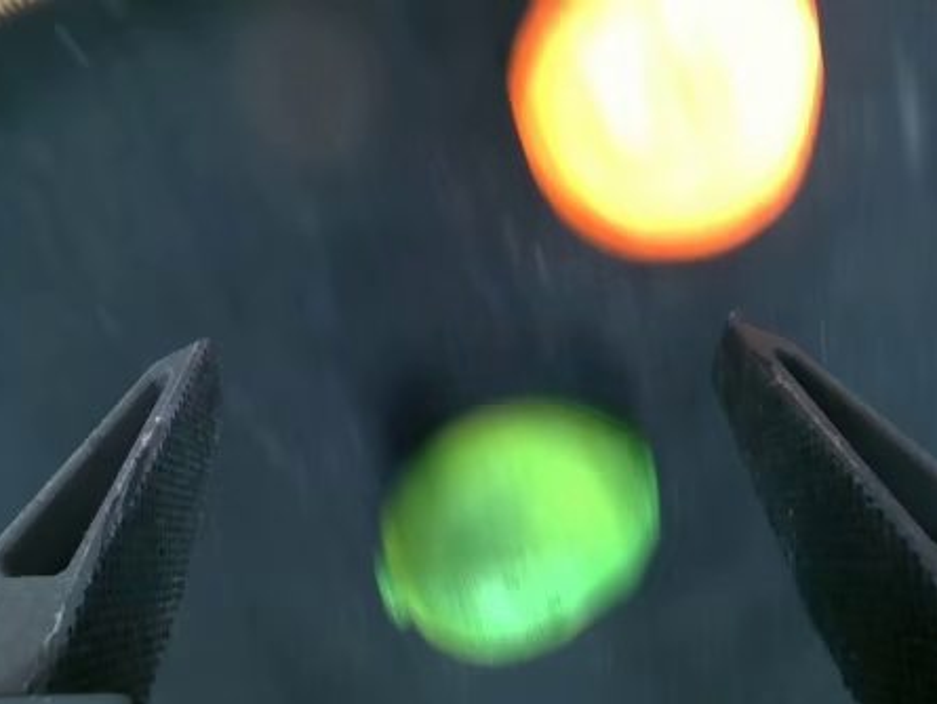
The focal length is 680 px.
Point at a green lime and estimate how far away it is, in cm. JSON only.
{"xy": [521, 515], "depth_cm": 16.9}
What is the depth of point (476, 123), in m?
0.200
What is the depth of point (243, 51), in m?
0.191
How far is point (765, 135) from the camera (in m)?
0.158
